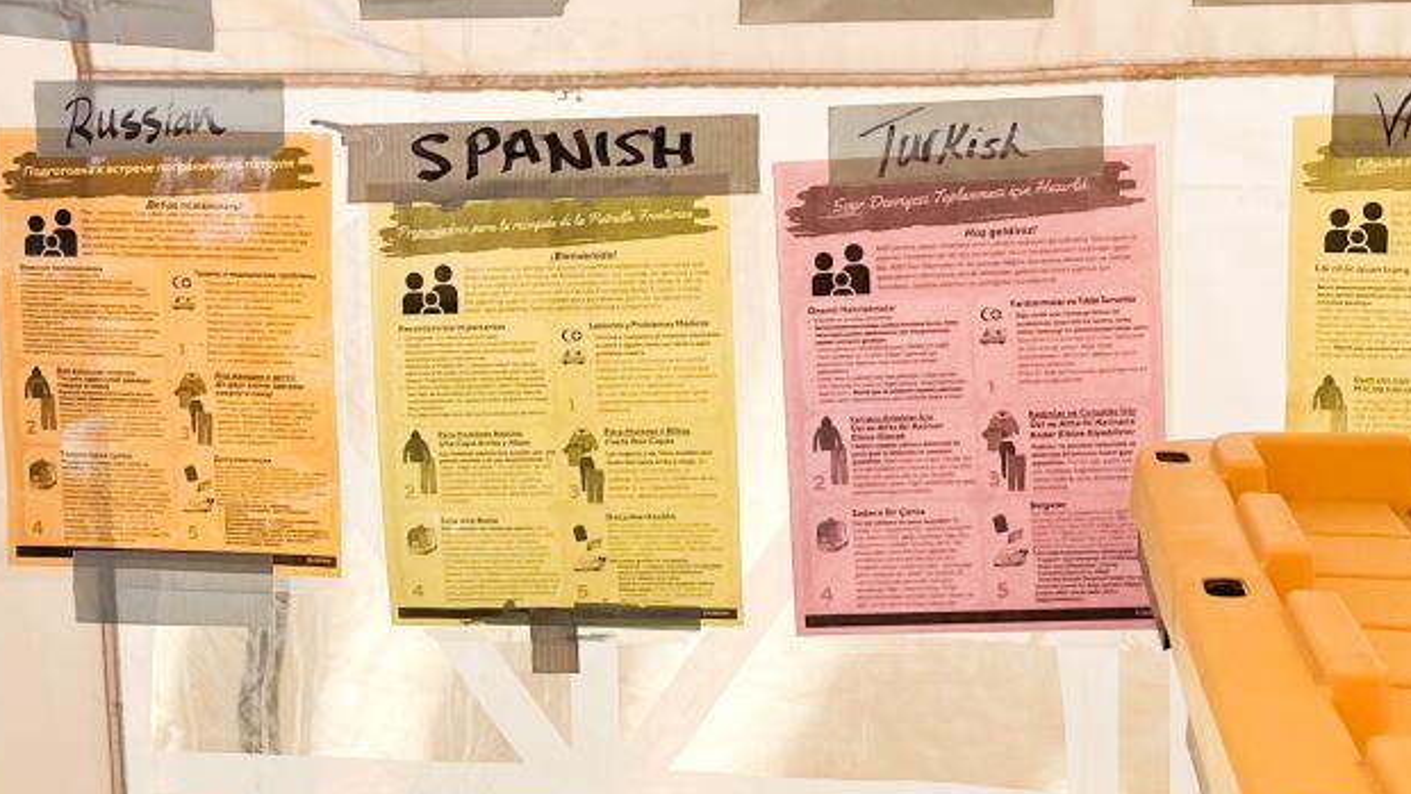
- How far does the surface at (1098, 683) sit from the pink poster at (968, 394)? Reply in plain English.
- Roughly 6.8 inches in a straight line.
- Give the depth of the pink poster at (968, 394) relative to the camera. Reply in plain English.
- About 42.6 inches.
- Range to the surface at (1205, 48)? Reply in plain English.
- 41.4 inches from the camera.
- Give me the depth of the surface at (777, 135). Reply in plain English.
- I'd say 42.6 inches.
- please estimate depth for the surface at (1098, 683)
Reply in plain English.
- Approximately 42.5 inches.
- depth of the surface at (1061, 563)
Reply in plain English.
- Looks like 42.5 inches.
